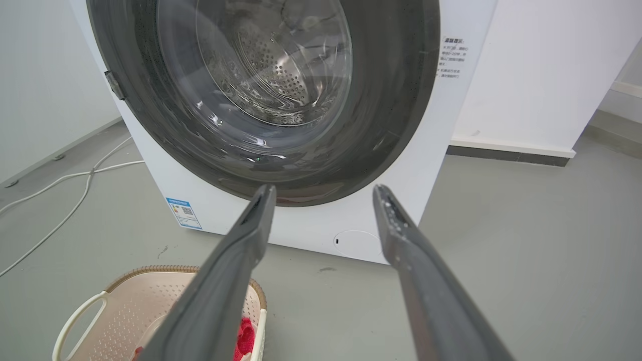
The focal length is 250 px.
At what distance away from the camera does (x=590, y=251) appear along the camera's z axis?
630 mm

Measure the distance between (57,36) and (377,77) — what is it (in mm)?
1289

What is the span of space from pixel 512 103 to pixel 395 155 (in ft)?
2.533

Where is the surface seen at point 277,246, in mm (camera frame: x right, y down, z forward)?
(-116, 195, 685)

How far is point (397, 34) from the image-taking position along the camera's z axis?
0.261m

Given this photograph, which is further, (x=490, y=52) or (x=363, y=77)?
(x=490, y=52)

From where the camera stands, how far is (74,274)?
2.016 ft

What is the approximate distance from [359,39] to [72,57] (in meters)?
1.280

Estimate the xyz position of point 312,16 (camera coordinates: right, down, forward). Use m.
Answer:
(-0.009, -0.220, 0.337)

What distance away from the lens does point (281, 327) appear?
0.518 m

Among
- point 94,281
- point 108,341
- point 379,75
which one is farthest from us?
point 94,281

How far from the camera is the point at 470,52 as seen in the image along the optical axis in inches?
11.54

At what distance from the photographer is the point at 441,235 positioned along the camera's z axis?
2.312 feet

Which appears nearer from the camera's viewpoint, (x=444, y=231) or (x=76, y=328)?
(x=76, y=328)

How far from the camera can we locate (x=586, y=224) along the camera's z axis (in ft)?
2.305

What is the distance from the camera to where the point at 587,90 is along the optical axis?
0.742 metres

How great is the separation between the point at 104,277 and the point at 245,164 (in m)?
0.524

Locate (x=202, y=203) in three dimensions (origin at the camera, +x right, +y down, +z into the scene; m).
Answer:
(-0.284, 0.066, 0.603)

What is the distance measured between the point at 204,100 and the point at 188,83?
35 mm

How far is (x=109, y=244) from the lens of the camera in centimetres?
69.4

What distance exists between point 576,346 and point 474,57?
62.2 cm

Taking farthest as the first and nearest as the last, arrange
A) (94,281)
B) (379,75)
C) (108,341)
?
(94,281)
(108,341)
(379,75)

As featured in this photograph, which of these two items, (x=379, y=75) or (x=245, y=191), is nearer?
(x=379, y=75)
